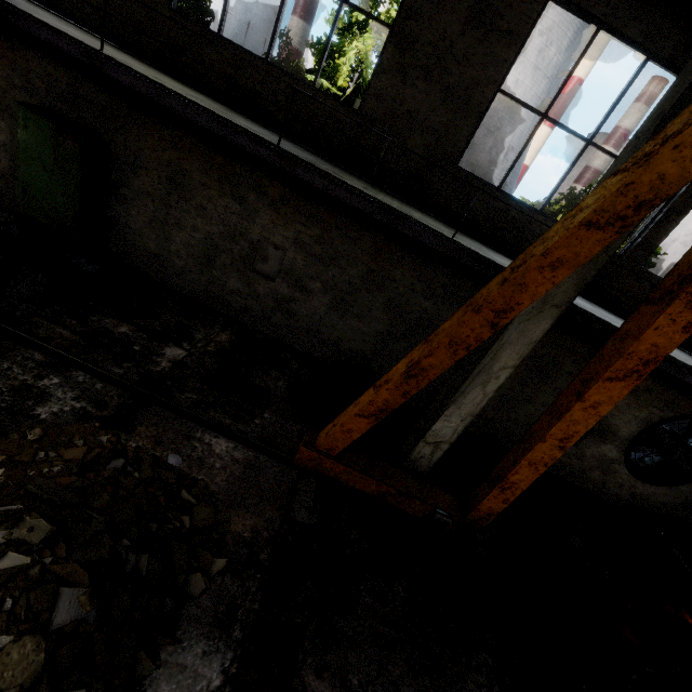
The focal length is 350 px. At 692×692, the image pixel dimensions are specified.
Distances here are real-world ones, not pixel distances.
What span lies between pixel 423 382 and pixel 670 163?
8.82ft

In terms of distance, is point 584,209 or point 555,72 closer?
point 584,209

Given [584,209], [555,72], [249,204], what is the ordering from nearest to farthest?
[584,209]
[249,204]
[555,72]

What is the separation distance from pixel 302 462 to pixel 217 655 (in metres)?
2.41

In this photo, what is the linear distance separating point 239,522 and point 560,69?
8319cm

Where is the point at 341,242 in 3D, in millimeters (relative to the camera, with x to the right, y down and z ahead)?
(-103, -2176, 7293)

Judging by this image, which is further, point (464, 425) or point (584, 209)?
point (464, 425)

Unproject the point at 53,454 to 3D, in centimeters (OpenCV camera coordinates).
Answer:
(-352, 131, 416)

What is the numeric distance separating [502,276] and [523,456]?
2451 mm

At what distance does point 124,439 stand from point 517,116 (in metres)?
76.2

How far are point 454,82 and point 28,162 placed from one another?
27.4 ft

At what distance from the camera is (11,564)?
2.78 meters

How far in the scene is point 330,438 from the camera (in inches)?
196

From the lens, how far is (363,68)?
42.8ft

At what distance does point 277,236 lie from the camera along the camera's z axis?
7422mm

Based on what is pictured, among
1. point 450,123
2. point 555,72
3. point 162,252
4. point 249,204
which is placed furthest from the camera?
point 555,72

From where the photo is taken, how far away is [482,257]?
4.66 metres

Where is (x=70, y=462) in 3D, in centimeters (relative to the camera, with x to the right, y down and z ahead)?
(-329, 139, 414)

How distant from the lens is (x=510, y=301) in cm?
321

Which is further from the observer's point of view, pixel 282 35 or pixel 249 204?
pixel 282 35

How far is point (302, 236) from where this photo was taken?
735 centimetres

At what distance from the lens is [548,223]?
6590 mm

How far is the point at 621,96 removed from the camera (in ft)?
18.7
